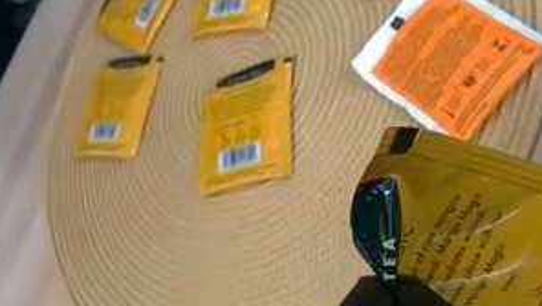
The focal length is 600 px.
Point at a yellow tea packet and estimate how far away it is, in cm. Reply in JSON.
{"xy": [123, 83], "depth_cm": 41.5}
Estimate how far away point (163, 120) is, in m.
0.389
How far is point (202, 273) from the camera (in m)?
0.337
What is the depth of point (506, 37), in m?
0.268
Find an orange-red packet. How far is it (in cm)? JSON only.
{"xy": [449, 54], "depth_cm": 28.1}
